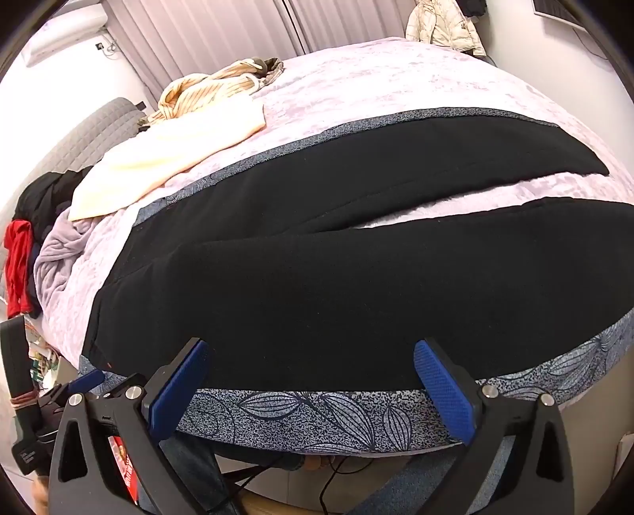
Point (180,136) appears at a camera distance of 576 millimeters.
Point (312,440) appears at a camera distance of 133 millimeters.
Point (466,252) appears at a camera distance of 136 millimeters.
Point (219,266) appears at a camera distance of 164 millimeters.
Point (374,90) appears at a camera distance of 388 millimeters.
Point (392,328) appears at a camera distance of 132 millimeters.
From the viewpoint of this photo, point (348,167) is 241 millimeters away.
